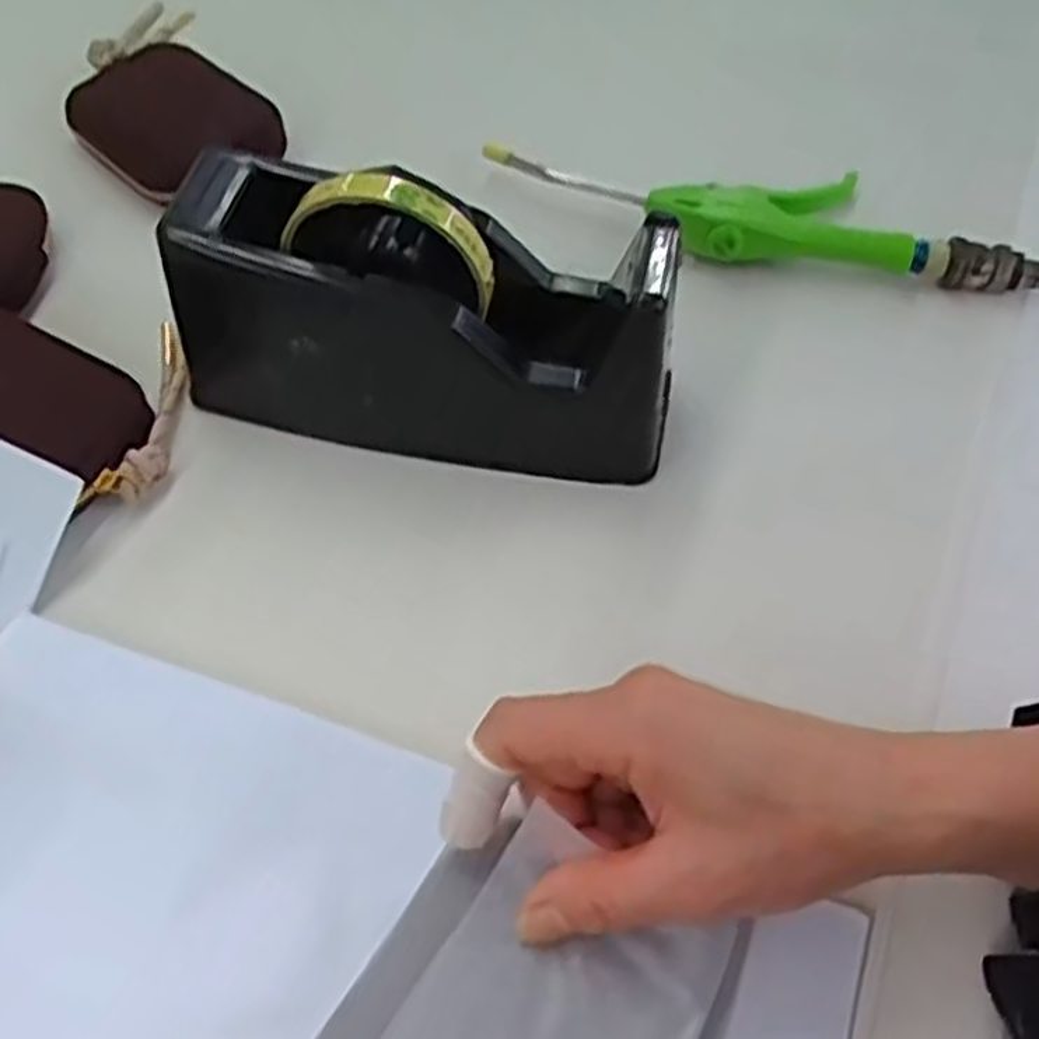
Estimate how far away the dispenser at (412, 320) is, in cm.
40.6
